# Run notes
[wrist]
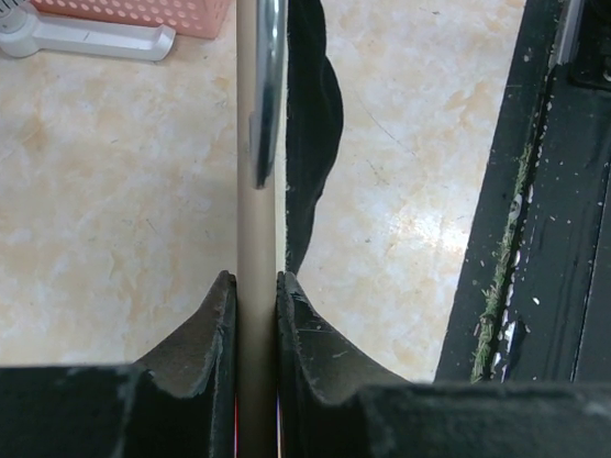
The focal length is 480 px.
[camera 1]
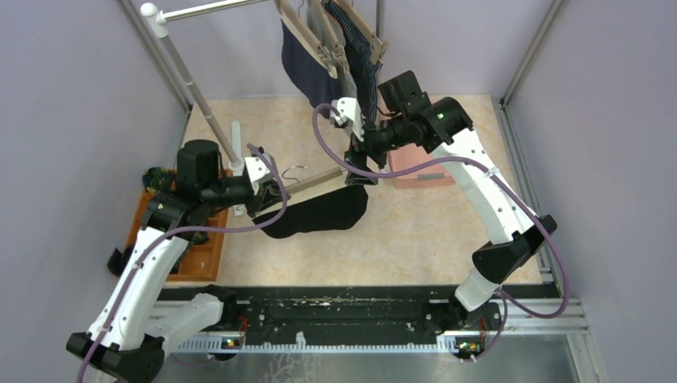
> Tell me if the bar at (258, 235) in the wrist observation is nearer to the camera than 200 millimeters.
Yes
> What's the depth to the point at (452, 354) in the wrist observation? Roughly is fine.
By my estimate, the point at (452, 354) in the wrist observation is 423 millimeters from the camera.
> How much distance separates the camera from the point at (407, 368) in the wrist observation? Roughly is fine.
The depth of the point at (407, 368) in the wrist observation is 415 millimeters.
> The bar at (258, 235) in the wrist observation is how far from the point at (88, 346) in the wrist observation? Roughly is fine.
Straight-line distance, the point at (88, 346) in the wrist observation to the bar at (258, 235) in the wrist observation: 366 millimeters.
